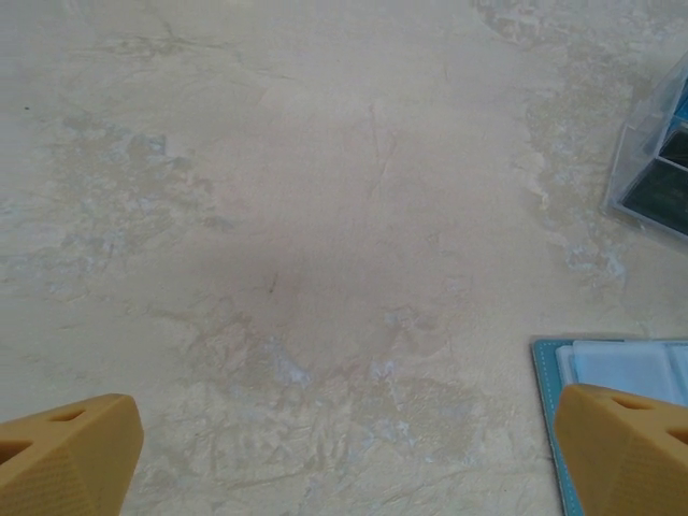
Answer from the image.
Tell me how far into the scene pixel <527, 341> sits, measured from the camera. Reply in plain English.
Roughly 25.1 cm from the viewpoint.

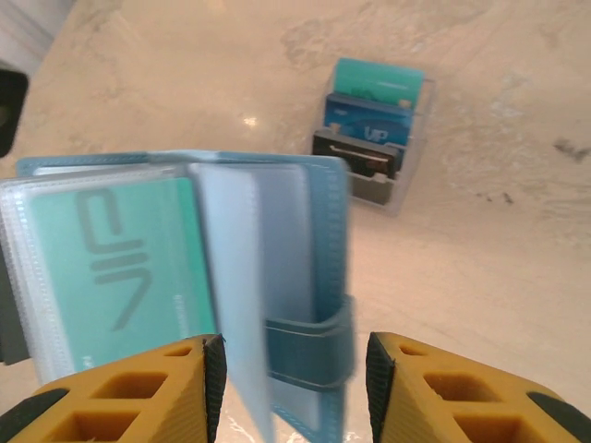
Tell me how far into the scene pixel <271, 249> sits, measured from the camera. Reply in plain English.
Roughly 10.5 cm from the viewpoint.

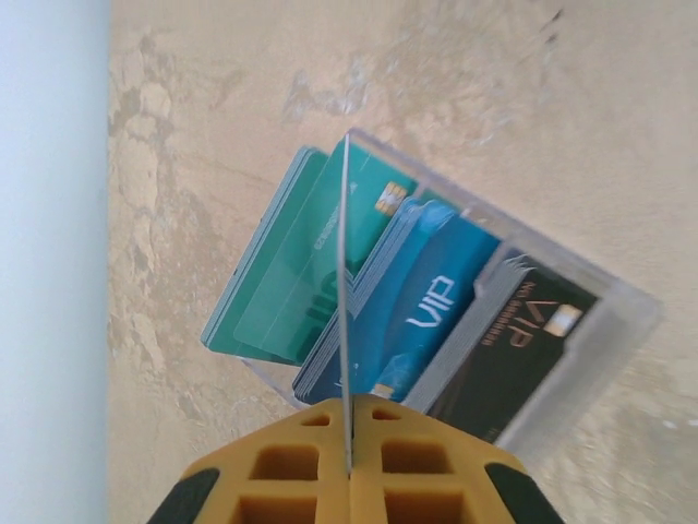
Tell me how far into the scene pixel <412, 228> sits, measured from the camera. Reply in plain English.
Roughly 14.3 cm from the viewpoint.

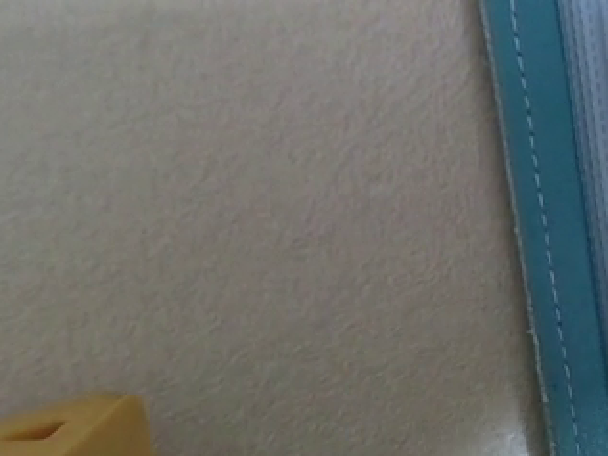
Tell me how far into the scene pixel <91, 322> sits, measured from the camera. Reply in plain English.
Roughly 10.6 cm from the viewpoint.

